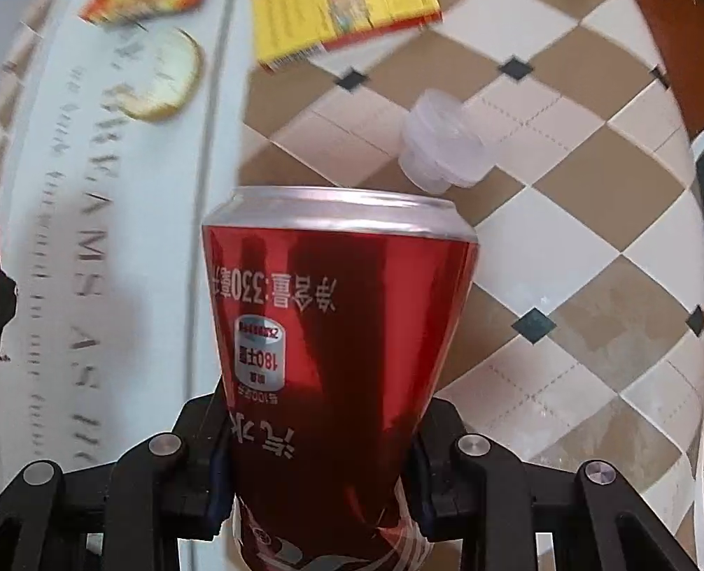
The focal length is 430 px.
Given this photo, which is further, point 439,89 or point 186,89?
point 186,89

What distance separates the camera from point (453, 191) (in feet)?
0.590

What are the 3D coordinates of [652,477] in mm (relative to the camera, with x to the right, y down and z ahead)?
(135, 88, 143)

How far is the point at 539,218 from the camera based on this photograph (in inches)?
6.65

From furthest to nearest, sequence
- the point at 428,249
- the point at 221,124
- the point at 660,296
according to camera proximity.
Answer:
the point at 221,124 → the point at 660,296 → the point at 428,249

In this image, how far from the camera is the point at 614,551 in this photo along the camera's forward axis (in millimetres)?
51

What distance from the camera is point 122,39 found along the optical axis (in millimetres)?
250

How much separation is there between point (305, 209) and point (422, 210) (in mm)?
19

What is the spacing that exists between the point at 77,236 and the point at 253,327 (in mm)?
241

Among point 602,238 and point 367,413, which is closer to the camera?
point 367,413

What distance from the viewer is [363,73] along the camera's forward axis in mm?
195

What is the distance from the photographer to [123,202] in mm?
231

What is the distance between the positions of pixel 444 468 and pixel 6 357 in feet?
1.098

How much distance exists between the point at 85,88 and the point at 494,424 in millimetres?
342

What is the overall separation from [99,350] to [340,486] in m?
0.213

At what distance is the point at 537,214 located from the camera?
16.9 cm

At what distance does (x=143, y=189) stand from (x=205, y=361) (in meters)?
0.108

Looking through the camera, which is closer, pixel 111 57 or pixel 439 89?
pixel 439 89

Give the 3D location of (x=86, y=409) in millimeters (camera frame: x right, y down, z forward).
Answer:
(-166, 82, 229)

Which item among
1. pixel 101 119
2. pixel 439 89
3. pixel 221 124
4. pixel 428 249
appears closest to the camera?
pixel 428 249

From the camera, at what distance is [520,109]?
174 mm

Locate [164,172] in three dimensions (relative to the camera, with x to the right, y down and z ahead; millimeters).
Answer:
(-106, -64, 224)

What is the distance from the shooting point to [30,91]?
282 millimetres
